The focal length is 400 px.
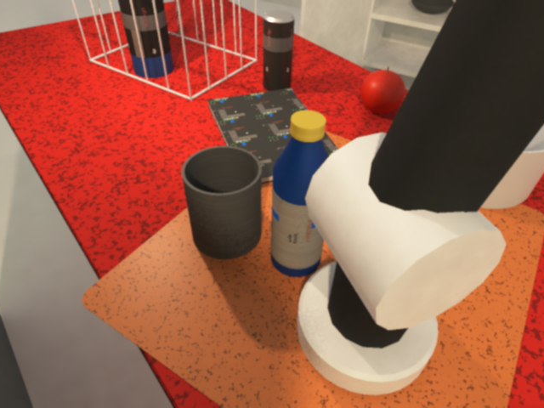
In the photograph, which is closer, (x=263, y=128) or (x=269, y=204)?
(x=269, y=204)

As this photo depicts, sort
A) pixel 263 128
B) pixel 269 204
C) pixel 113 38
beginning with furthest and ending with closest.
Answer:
1. pixel 113 38
2. pixel 263 128
3. pixel 269 204

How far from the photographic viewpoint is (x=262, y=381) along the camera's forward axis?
0.36 metres

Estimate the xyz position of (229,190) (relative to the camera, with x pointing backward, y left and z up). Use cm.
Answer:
(-49.9, 5.1, 1.6)

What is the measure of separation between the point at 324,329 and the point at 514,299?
227mm

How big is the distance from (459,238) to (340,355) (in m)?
0.17

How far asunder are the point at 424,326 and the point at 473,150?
0.21m

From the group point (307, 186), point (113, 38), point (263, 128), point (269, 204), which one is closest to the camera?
point (307, 186)

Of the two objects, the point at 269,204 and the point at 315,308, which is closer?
the point at 315,308

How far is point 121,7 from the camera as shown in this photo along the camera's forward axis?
2.323 ft

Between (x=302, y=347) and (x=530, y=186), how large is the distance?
0.38 metres

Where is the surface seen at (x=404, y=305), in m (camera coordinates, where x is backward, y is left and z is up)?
(-0.265, -0.088, -0.068)

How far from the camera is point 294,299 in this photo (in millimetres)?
427

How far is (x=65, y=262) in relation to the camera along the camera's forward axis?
60.01 inches

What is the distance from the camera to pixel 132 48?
753mm

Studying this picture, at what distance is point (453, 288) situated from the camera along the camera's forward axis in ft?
0.91

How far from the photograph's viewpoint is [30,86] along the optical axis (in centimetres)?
74.9

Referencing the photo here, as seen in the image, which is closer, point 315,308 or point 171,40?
point 315,308

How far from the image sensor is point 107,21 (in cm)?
98.9

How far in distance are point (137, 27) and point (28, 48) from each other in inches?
13.01

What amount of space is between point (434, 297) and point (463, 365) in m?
0.15

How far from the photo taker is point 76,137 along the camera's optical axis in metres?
0.64

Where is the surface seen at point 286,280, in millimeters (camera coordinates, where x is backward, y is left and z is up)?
(-445, -17, -84)
